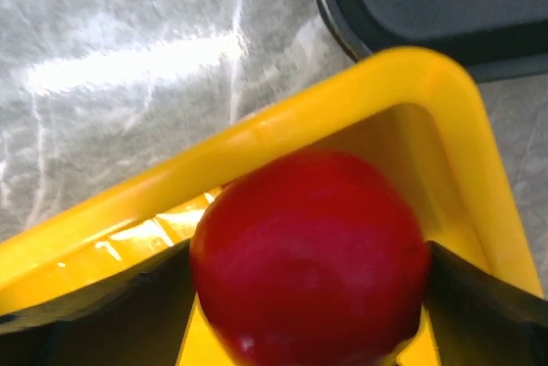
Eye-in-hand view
1. How far back from the lens is the red fruit seen at <310, 258> (cm)? No need to be exact. Return JSON.
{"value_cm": 10}
